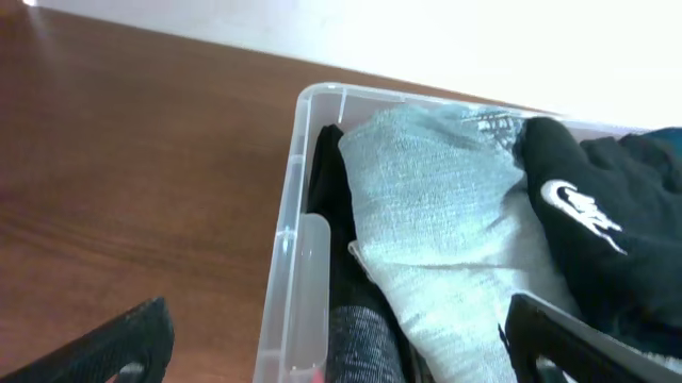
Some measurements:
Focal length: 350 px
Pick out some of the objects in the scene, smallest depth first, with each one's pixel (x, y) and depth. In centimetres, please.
- clear plastic storage bin: [286, 317], 12.2 cm
- black folded garment: [368, 344], 15.4 cm
- black folded garment: [609, 210], 17.0 cm
- light blue folded cloth: [448, 228], 17.0 cm

